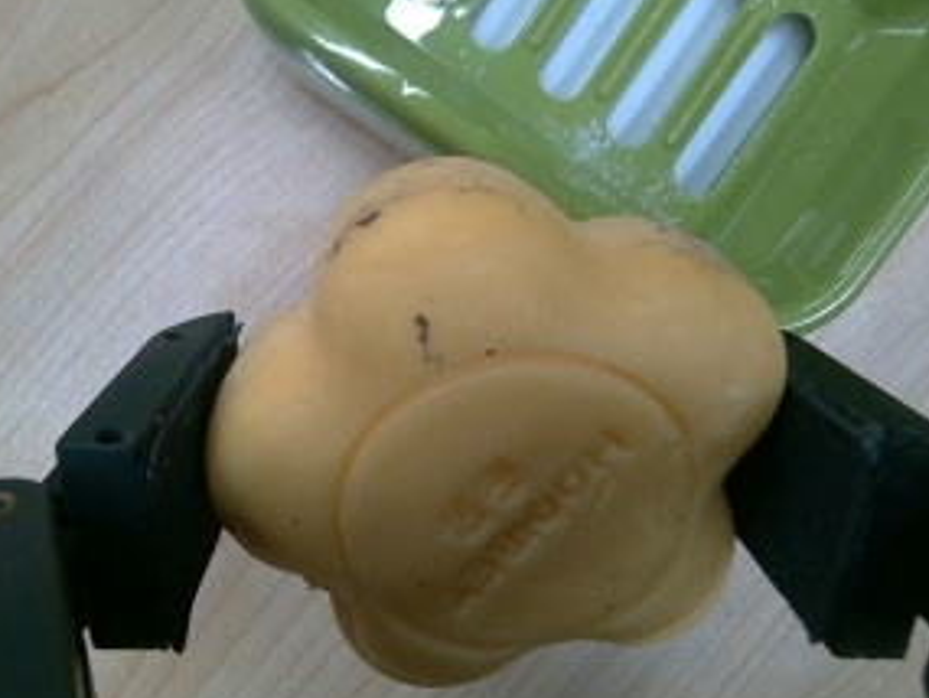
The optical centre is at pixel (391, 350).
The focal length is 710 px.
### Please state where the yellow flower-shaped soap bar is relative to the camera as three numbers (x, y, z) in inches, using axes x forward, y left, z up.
[2.6, -0.3, -0.3]

